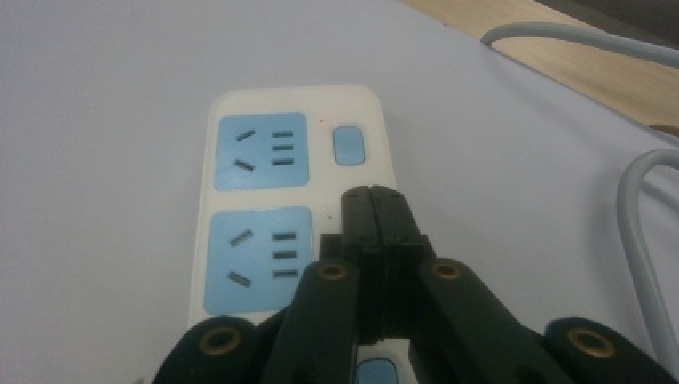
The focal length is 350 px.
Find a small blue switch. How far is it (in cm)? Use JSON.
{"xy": [346, 144], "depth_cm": 13.5}
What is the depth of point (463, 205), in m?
0.16
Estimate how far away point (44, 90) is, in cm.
18.2
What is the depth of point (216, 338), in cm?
5.8
